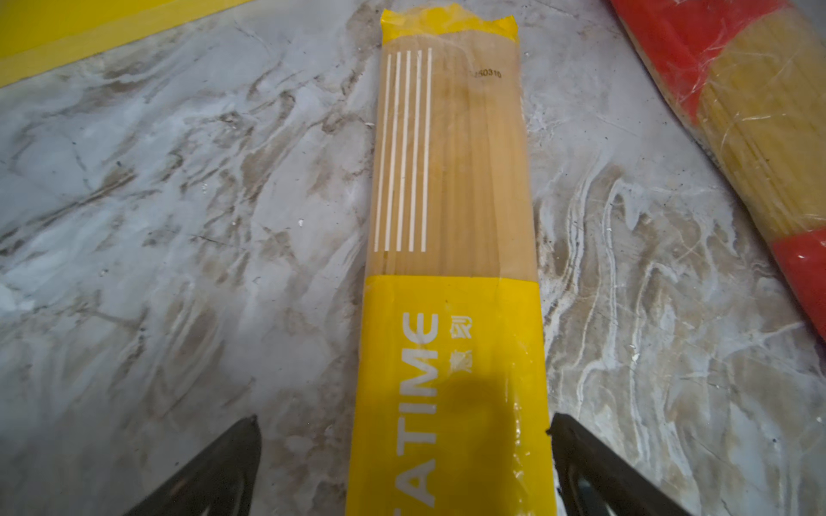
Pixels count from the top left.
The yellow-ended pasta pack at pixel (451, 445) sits 1.2 inches from the gripper's fingertips.
